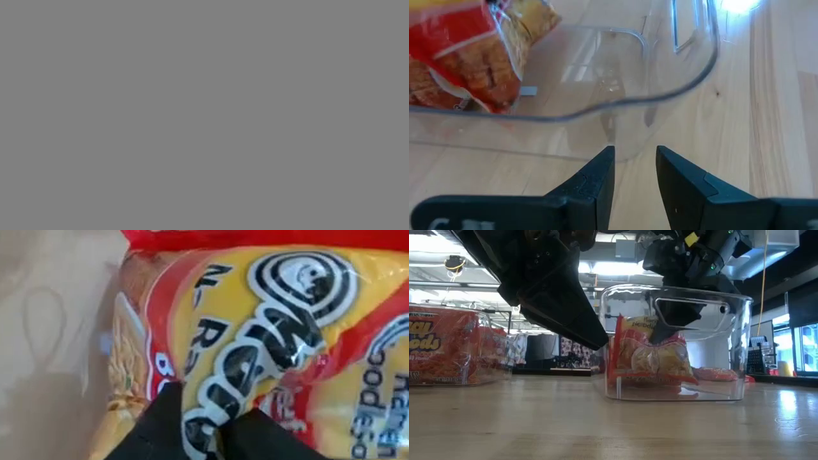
the red-and-yellow Maruchan packet at column 299, row 295 z distance from camera: 9.0 cm.
d(pixel column 4, row 281, the red-and-yellow Maruchan packet at column 299, row 295): 12.8 cm.
camera range to pixel column 164, row 380: 9.9 cm.
straight-line distance pixel column 299, row 368 to pixel column 86, row 234: 12.9 cm.
spatial distance pixel column 40, row 401 to pixel column 164, row 380: 8.3 cm.
